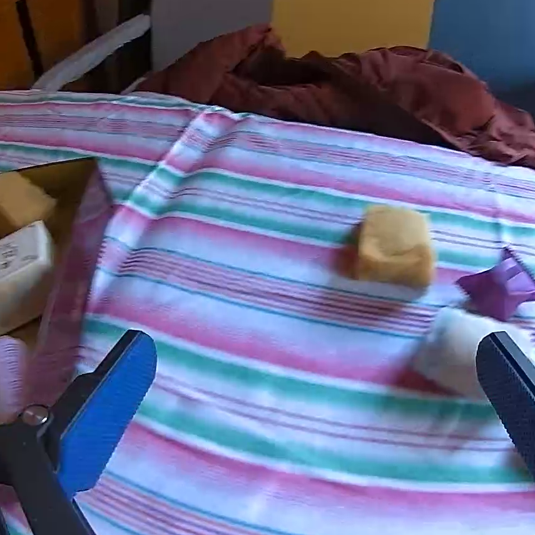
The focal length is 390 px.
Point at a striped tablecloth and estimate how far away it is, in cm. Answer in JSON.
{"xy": [293, 414], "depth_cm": 21.8}
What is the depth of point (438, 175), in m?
0.388
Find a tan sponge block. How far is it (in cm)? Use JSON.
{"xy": [393, 248], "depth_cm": 27.8}
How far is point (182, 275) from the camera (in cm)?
28.7
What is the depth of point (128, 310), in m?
0.260
